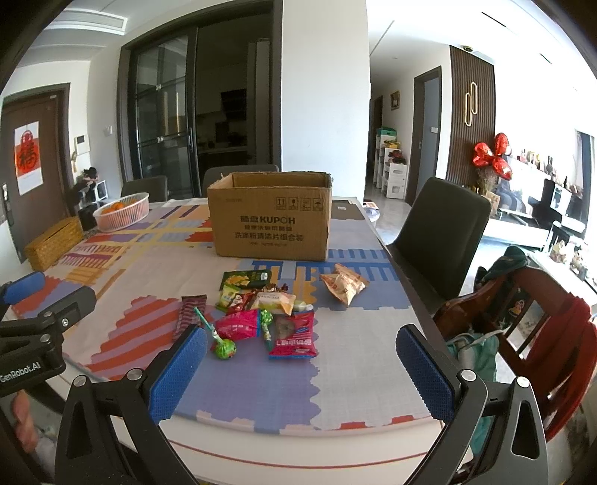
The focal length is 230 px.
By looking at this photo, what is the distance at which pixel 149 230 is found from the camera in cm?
61.0

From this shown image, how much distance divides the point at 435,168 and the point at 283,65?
83.43 inches

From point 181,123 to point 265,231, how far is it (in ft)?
5.737

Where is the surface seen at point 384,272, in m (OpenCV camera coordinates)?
(0.161, 0.029, 0.426)

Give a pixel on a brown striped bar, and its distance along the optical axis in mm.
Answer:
(190, 315), 309 mm

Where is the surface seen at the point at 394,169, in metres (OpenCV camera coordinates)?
(1.485, -1.406, 3.278)

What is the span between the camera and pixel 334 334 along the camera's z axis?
0.298 m

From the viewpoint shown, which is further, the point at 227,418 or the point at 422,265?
the point at 422,265

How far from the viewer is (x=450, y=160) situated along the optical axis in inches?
78.36

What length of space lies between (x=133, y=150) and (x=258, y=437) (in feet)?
7.760

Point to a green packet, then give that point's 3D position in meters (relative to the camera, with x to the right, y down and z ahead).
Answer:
(244, 279), at (-0.098, 0.038, 0.388)

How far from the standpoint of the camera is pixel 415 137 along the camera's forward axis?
9.502 feet

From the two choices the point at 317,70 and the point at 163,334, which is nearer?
the point at 163,334

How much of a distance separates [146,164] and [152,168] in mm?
88

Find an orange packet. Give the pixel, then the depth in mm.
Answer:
[343, 285], 340 mm

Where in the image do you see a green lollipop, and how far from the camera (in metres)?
[223,349], 0.249 metres

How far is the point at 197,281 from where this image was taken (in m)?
0.396

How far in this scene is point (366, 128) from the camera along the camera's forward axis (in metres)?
1.357

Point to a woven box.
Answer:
(53, 243)

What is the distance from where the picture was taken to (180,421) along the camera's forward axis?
0.568 ft

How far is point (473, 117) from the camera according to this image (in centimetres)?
164.8

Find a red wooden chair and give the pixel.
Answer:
(540, 285)

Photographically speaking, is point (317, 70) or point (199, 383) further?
point (317, 70)
